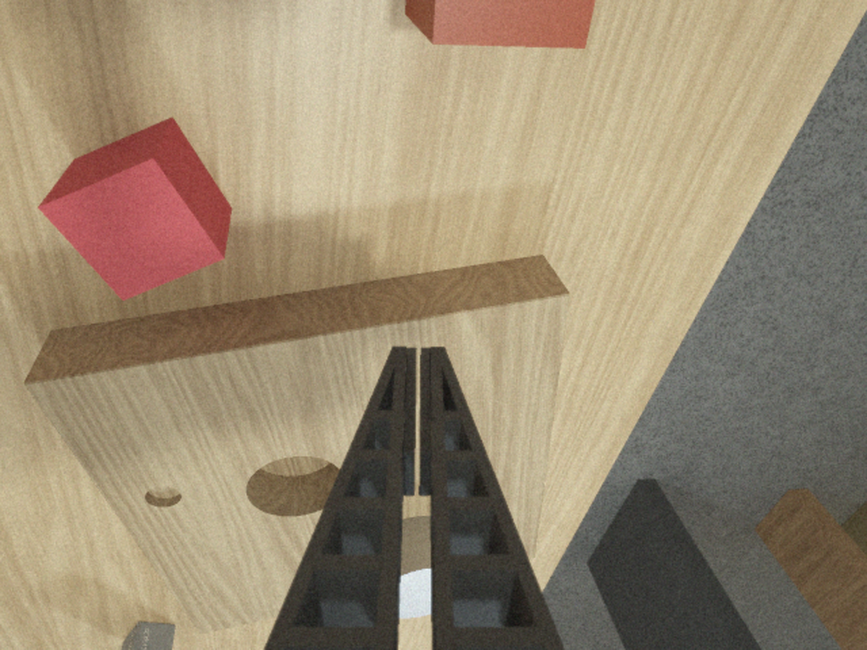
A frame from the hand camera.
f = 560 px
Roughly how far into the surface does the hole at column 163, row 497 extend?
4 mm.
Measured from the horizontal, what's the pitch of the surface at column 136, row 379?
0°.
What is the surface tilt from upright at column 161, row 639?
0°.
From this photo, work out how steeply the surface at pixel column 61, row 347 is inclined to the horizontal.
90°.
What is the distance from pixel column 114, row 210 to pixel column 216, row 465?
106 mm.
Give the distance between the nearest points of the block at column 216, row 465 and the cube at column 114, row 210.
27 mm.
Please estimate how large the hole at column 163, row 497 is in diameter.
13 mm.
